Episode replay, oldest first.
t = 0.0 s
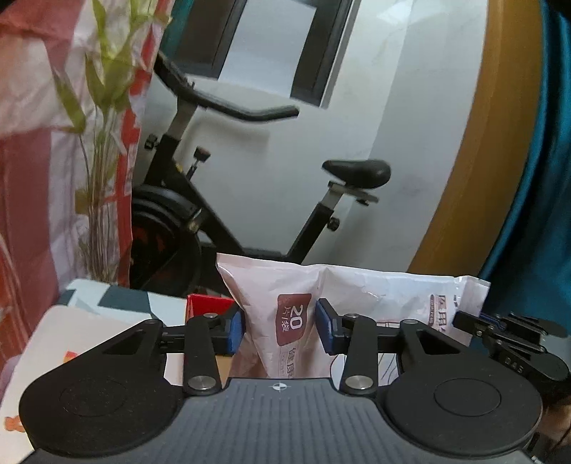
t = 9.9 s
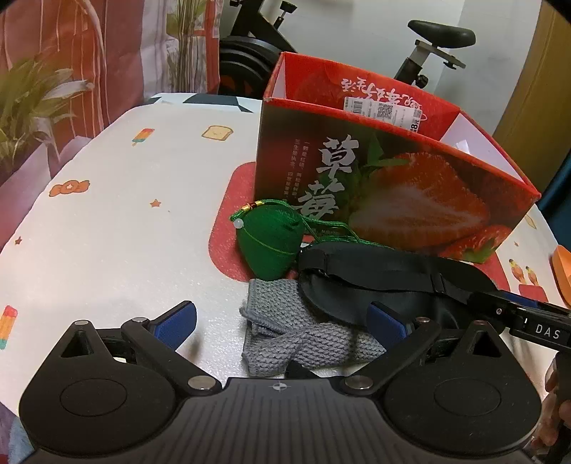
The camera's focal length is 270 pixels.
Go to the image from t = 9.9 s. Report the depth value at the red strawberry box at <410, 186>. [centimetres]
The camera is 20cm from the red strawberry box at <410, 186>.
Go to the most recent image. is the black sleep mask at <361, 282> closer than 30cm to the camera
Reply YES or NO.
YES.
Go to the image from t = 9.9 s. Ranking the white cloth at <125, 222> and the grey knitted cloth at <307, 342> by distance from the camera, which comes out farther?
Farther: the white cloth
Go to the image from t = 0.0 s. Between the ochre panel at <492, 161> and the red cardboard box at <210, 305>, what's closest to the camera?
The red cardboard box sits closer.
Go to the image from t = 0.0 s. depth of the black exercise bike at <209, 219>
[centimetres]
It's roughly 89cm from the lens.
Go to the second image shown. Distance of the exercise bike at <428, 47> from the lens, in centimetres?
Approximately 62cm.
